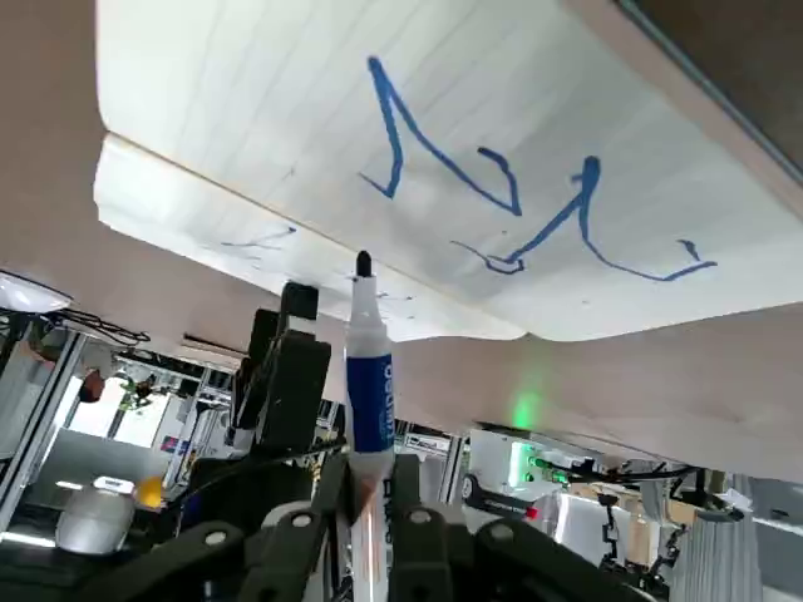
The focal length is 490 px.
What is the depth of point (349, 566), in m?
0.151
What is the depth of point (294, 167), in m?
0.160
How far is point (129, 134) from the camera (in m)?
0.166
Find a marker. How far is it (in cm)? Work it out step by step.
Position in the image: (369, 366)
Edges: (348, 426), (393, 426)
Size in pixels = 393 - 348 = 45 px
True size ~ 1.3 cm
Distance from the camera = focal length * true size / size in pixels = 490 * 1.3 / 45 = 14.2 cm
